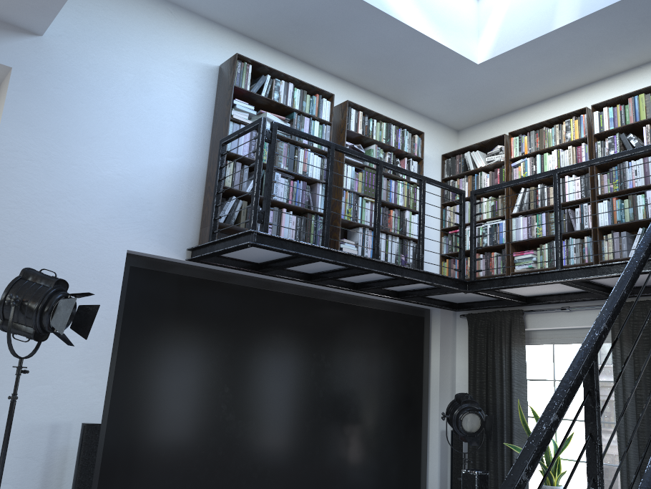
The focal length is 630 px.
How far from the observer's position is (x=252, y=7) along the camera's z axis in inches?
204

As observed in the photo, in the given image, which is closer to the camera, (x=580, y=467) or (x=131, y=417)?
(x=131, y=417)

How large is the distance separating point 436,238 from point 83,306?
4.02 m

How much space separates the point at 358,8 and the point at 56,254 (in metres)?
2.98

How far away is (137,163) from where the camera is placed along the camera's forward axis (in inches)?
190

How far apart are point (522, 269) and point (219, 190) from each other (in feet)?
9.70

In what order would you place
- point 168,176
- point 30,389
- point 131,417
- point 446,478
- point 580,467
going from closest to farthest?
point 30,389, point 131,417, point 168,176, point 580,467, point 446,478

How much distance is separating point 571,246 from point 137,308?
3.69 metres

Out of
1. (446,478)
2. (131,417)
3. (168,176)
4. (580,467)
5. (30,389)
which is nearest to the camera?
(30,389)

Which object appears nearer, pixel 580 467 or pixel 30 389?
pixel 30 389

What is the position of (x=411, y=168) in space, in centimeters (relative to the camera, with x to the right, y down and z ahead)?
(87, -76, 633)

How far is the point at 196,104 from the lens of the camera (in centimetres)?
521

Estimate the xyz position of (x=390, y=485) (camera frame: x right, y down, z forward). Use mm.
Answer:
(614, 2278, 6065)

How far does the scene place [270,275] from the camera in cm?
536

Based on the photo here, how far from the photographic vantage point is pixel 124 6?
4941mm

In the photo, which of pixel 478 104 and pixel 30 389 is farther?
pixel 478 104

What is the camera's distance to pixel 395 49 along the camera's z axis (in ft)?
18.6

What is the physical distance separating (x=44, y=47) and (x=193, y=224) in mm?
1654

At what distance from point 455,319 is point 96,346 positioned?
379cm

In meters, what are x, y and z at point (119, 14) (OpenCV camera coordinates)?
(-1.60, -1.78, 4.90)

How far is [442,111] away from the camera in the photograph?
22.4 feet

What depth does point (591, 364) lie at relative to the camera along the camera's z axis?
1.61 m

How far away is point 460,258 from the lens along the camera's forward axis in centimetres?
560
